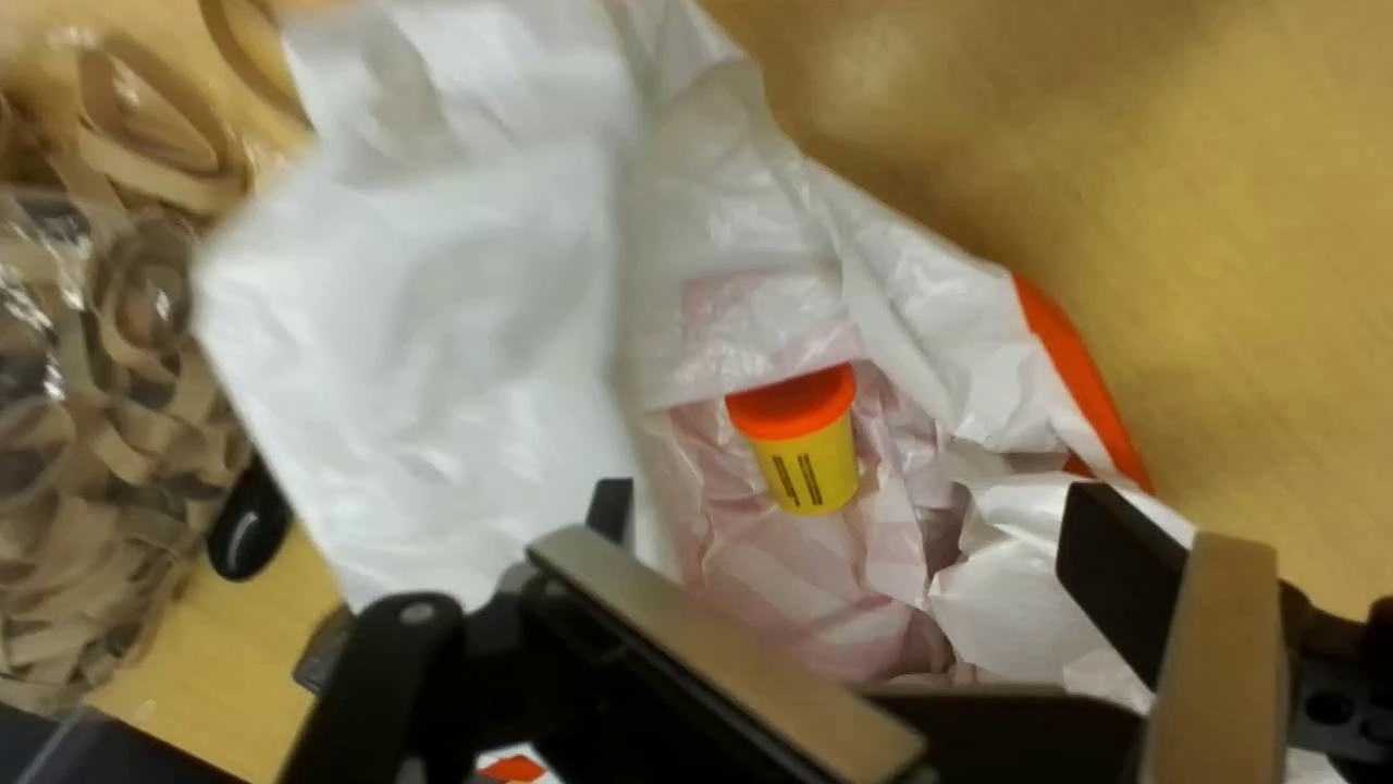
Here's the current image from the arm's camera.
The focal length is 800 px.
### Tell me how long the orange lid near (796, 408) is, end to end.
1.9 inches

